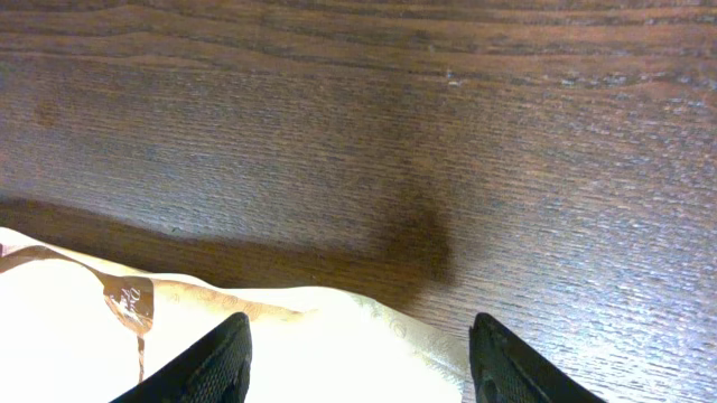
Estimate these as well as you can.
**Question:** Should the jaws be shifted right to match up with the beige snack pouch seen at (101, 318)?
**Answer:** no

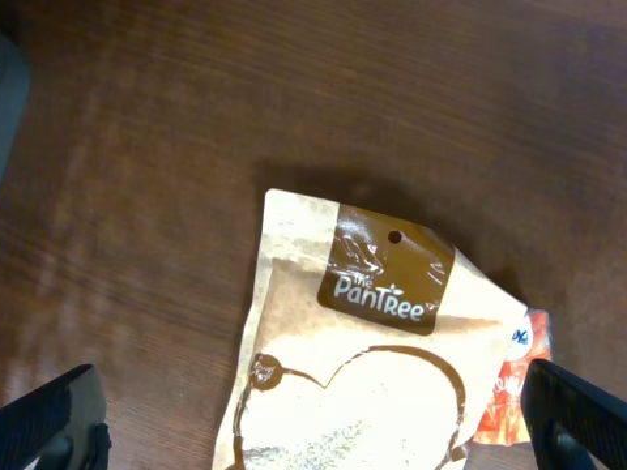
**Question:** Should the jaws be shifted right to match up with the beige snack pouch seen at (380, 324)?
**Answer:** yes

